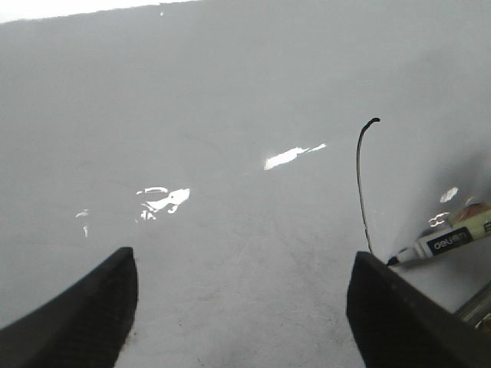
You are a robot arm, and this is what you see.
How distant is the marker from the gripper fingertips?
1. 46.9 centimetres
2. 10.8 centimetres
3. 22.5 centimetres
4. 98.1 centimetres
3.
